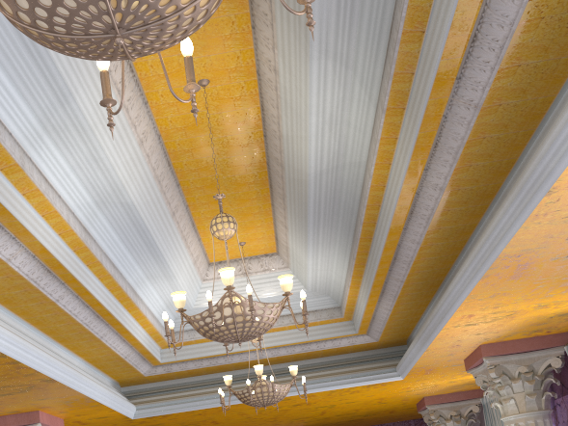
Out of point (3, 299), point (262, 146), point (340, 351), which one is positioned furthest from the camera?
point (340, 351)

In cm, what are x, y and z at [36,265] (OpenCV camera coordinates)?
(-204, 42, 677)

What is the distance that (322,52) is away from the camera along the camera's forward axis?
5.65 metres

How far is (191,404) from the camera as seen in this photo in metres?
11.7

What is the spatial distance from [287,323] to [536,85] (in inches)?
270

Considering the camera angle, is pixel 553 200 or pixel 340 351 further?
pixel 340 351

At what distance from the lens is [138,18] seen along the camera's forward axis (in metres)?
2.22

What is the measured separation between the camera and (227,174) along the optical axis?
8.42 metres

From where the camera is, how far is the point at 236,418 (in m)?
13.6

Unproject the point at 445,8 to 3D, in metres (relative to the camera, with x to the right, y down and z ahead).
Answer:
(0.80, -0.99, 4.50)

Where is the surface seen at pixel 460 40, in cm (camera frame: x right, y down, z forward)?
(92, -87, 468)

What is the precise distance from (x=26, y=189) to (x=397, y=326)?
6.25 m

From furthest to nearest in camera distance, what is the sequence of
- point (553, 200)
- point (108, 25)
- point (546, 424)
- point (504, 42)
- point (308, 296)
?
1. point (308, 296)
2. point (546, 424)
3. point (553, 200)
4. point (504, 42)
5. point (108, 25)

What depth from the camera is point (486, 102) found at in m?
5.17

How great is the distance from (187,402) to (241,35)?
22.5 feet

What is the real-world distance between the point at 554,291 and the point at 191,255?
4207mm

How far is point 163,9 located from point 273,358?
9.91m

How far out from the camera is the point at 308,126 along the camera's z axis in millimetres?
6609

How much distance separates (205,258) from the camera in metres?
10.7

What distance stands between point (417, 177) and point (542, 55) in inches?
69.7

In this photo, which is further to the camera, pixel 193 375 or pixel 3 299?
pixel 193 375

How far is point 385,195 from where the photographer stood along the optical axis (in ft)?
23.4

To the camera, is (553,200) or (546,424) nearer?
(553,200)
